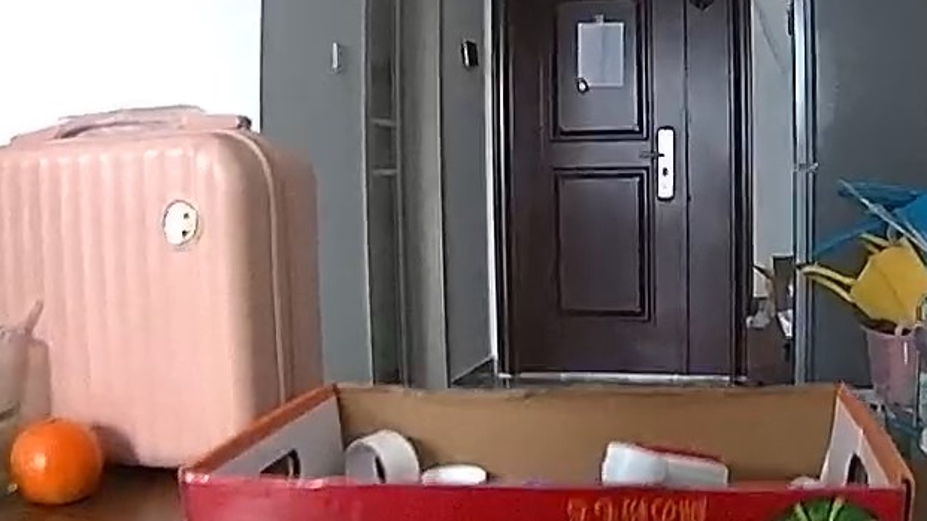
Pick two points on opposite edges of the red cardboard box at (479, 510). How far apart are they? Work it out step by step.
True size ≈ 32.1 cm
Edge pixels: (185, 510), (908, 510)
Size in pixels = 908 - 185 = 723 px
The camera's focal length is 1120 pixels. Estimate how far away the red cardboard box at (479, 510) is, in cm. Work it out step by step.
Depth = focal length × true size / size in pixels = 1120 × 32.1 / 723 = 49.7 cm
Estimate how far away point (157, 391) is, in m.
0.71
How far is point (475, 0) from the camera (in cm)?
470.6
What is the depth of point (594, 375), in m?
5.12
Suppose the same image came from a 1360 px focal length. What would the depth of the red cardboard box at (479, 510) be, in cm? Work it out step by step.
Depth = focal length × true size / size in pixels = 1360 × 32.1 / 723 = 60.4 cm
